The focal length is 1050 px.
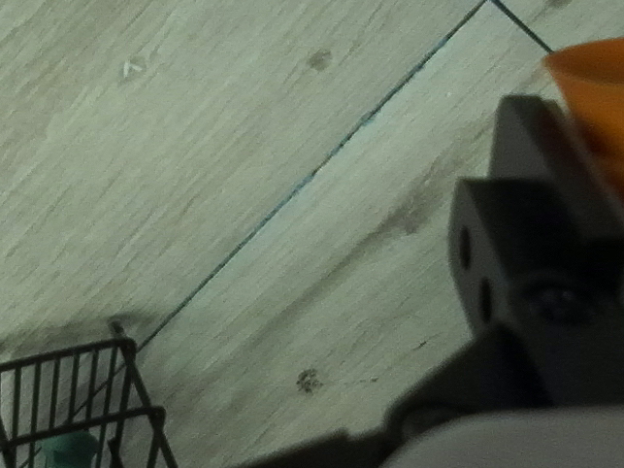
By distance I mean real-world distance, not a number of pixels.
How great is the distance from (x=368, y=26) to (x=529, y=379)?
23.2cm

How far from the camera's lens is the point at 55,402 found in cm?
39.4

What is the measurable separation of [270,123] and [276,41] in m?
0.03

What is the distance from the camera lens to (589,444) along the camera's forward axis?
0.08 metres

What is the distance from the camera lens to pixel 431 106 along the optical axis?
0.38 metres

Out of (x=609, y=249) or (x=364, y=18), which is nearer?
(x=609, y=249)

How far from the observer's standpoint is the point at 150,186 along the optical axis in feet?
1.11

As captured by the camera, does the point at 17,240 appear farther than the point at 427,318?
No

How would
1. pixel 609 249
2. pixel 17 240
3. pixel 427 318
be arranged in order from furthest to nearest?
pixel 427 318, pixel 17 240, pixel 609 249

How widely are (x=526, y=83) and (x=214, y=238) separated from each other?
12.9 cm

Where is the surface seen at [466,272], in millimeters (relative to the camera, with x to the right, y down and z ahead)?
(21, 5, 148)

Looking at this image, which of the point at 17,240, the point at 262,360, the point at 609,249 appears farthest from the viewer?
the point at 262,360

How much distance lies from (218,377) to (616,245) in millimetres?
329

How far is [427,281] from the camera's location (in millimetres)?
460

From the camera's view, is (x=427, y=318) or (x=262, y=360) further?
(x=427, y=318)

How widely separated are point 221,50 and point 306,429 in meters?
0.25

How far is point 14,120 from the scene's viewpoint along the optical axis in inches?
11.53

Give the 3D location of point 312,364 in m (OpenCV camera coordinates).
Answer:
(0.000, 0.057, 0.466)

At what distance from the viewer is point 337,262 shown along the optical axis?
1.374ft

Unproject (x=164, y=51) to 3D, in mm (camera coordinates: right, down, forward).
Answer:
(-43, -53, 301)

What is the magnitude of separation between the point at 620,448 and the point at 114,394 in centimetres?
34.7

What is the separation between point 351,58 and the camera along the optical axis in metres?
0.34

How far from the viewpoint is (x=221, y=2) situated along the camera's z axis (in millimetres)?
298
